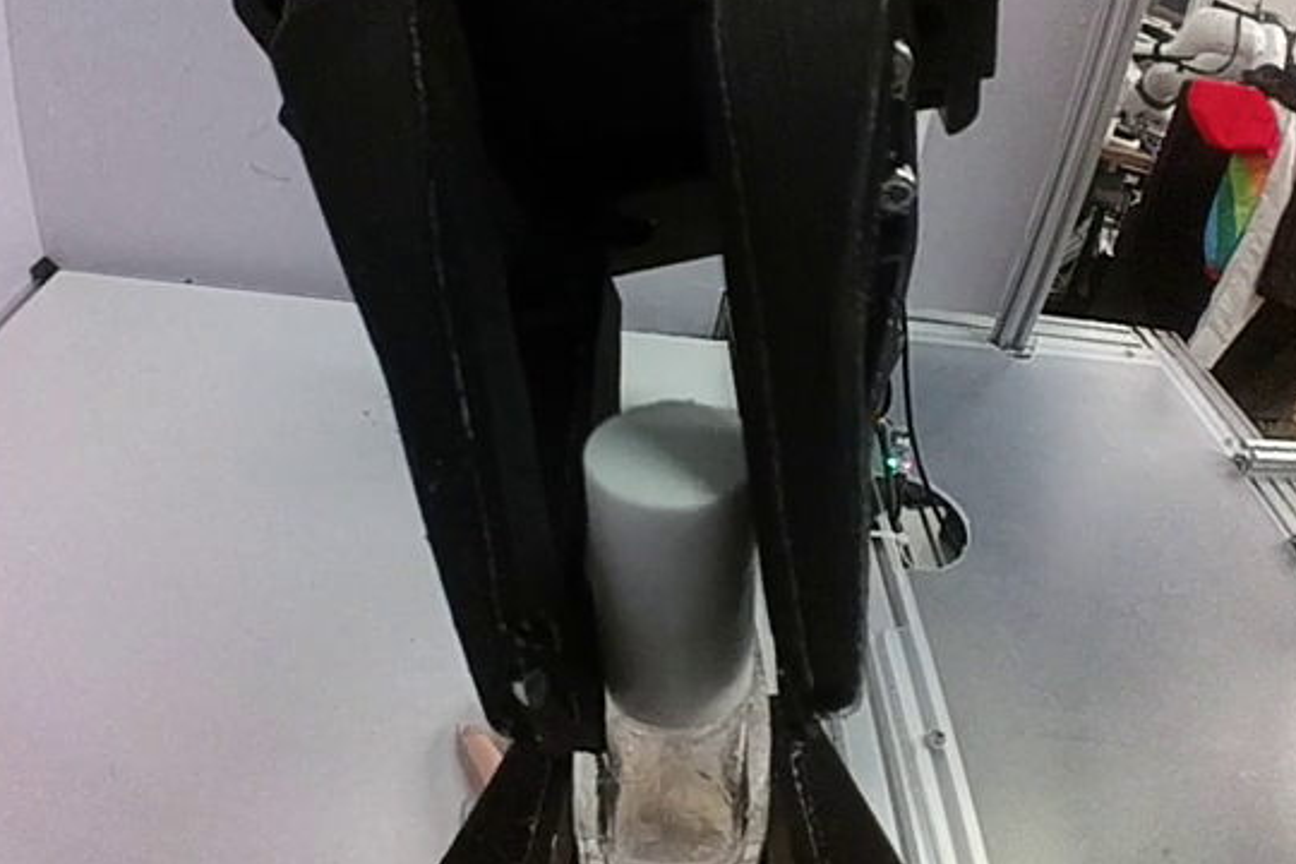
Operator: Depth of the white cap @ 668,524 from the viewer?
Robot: 67mm, roughly.
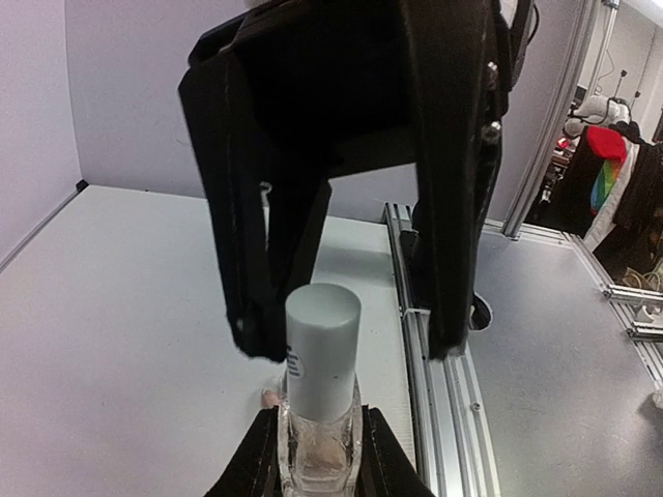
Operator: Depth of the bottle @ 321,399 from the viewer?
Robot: 71mm, roughly.
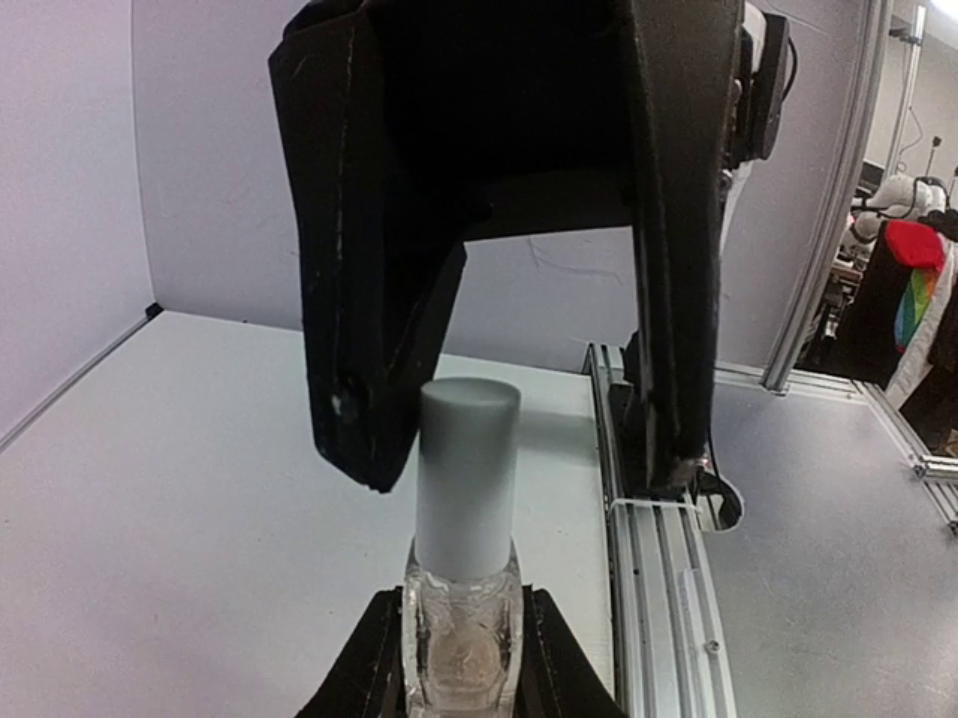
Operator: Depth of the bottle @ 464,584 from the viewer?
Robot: 76mm, roughly.
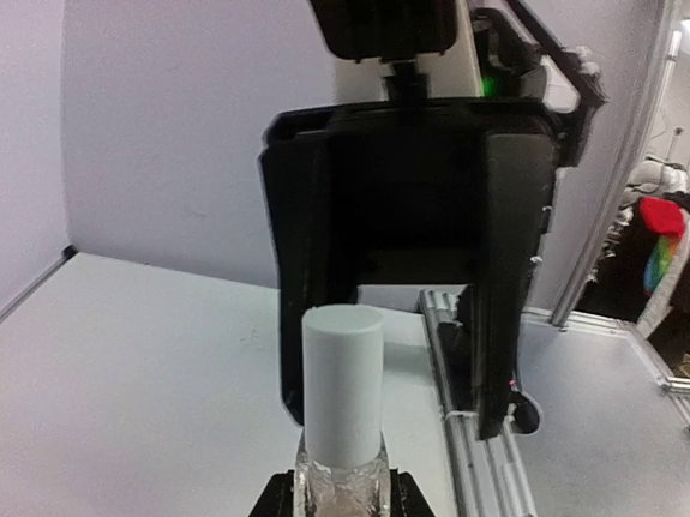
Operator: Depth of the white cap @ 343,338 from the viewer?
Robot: 69mm, roughly.
